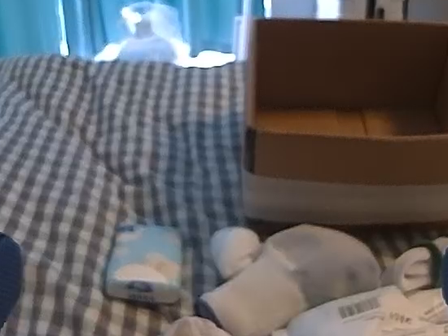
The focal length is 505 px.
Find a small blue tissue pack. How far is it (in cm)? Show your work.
Pixel: (144, 260)
Endpoints: (107, 260), (183, 266)
Apparent span = sqrt((183 - 107)**2 + (266 - 260)**2) = 76 px
Actual span ~ 5.6 cm
Distance = focal length * actual span / apparent span = 505 * 5.6 / 76 = 37.2 cm
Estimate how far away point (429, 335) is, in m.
0.264
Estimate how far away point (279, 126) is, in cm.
52.6
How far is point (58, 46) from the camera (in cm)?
216.1
